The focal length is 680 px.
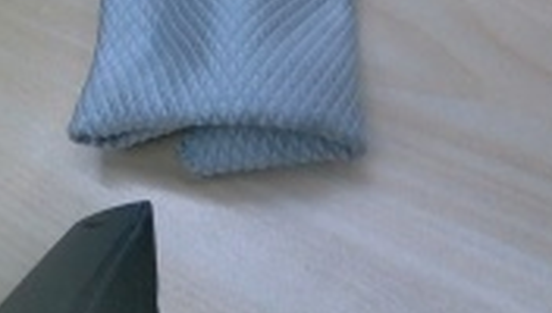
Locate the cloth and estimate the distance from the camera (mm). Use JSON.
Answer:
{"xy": [230, 4], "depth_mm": 169}

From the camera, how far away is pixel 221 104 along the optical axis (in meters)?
0.151

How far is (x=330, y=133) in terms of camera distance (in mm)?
151

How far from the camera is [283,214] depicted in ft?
0.516

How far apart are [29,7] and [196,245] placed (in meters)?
0.092

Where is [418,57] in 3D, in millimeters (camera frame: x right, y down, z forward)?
(36, -25, 174)

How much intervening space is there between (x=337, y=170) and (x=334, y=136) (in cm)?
1.3

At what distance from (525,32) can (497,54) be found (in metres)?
0.010

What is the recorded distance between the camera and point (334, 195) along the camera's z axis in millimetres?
158

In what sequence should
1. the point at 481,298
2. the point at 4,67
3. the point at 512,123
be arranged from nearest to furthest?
the point at 481,298 < the point at 512,123 < the point at 4,67

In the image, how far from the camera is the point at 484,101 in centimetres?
16.5

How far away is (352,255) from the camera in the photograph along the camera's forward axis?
0.492 feet

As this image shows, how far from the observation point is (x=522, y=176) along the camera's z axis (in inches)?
6.08

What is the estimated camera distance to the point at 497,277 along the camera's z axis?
0.470ft

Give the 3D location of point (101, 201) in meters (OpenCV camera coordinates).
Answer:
(-0.041, 0.011, 0.165)

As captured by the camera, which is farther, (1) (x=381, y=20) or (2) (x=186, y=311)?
(1) (x=381, y=20)

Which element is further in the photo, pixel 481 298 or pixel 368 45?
pixel 368 45

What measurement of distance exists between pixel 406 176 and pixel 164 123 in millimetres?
57
